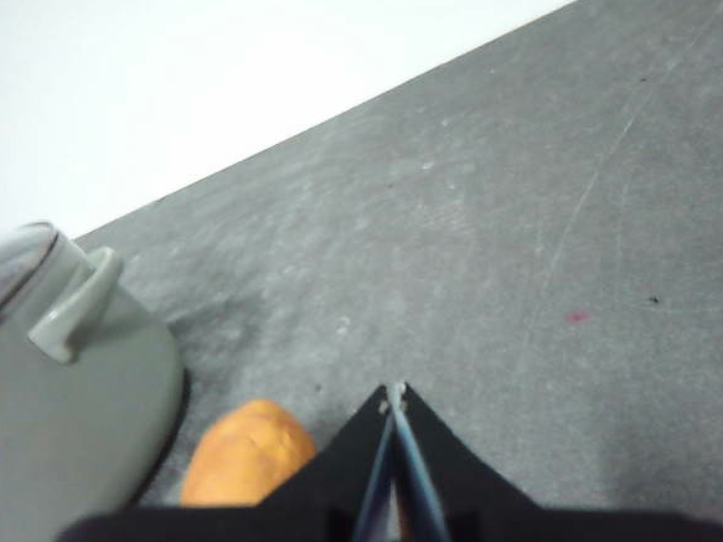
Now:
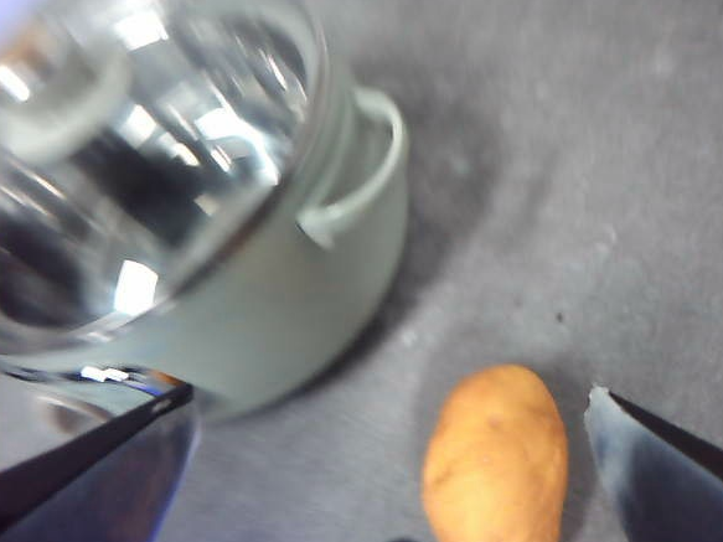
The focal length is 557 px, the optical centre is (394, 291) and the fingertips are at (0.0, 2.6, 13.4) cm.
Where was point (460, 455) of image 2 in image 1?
[202, 467]
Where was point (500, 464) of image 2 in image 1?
[229, 456]
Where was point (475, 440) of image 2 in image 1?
[211, 453]
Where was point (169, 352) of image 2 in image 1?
out of view
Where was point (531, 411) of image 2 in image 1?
[258, 416]
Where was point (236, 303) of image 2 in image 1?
out of view
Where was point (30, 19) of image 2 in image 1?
out of view
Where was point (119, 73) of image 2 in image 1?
out of view
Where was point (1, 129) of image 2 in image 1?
out of view
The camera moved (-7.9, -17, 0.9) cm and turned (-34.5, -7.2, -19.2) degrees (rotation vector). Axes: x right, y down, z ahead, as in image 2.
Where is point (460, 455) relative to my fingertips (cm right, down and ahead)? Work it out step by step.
Same point in image 1: (202, 467)
Lens distortion: small
With the camera's turn undone = (202, 467) rotated by (34.5, 7.2, 19.2) degrees = (285, 65)
Parallax in y = 65 − 455 = -390 px
Pixels from centre = 65 − 291 = -226 px
Depth = (focal length × move down − pixels from centre × move ahead) ÷ parallax = (557 × (-17) − (-226) × 0.9) ÷ (-390) = (-9469 − (-203.4)) ÷ (-390) = -9265.6 ÷ (-390) = 23.8 cm
Right of the camera = (x − centre x) × depth ÷ focal length = (460 − 394) × 23.8 ÷ 557 = 2.8 cm
Down from the camera = (y − centre y) × depth ÷ focal length = (455 − 291) × 23.8 ÷ 557 = 7.0 cm
Offset = (right, down, depth) − fingertips = (2.8, 7.0, 23.8) − (0.0, 2.6, 13.4) = (2.8, 4.4, 10.4) cm
Between the fingers? no
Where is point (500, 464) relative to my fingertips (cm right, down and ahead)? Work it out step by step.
Same point in image 1: (229, 456)
Lens distortion: small
With the camera's turn undone = (229, 456) rotated by (34.5, 7.2, 19.2) degrees = (312, 63)
Parallax in y = 63 − 464 = -401 px
Pixels from centre = 63 − 291 = -228 px
Depth = (focal length × move down − pixels from centre × move ahead) ÷ parallax = (557 × (-17) − (-228) × 0.9) ÷ (-401) = (-9469 − (-205.2)) ÷ (-401) = -9263.8 ÷ (-401) = 23.1 cm
Right of the camera = (x − centre x) × depth ÷ focal length = (500 − 394) × 23.1 ÷ 557 = 4.4 cm
Down from the camera = (y − centre y) × depth ÷ focal length = (464 − 291) × 23.1 ÷ 557 = 7.2 cm
Offset = (right, down, depth) − fingertips = (4.4, 7.2, 23.1) − (0.0, 2.6, 13.4) = (4.4, 4.6, 9.7) cm
Between the fingers? no
